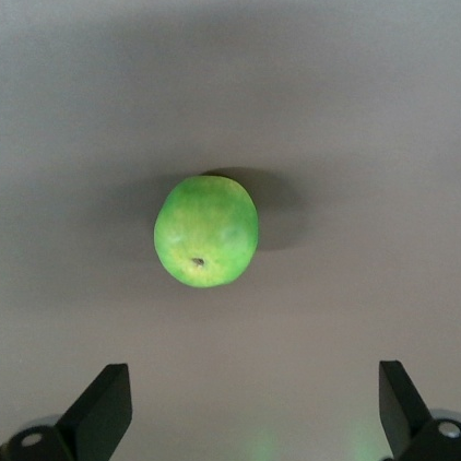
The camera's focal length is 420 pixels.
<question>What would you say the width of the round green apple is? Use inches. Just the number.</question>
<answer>2.9</answer>
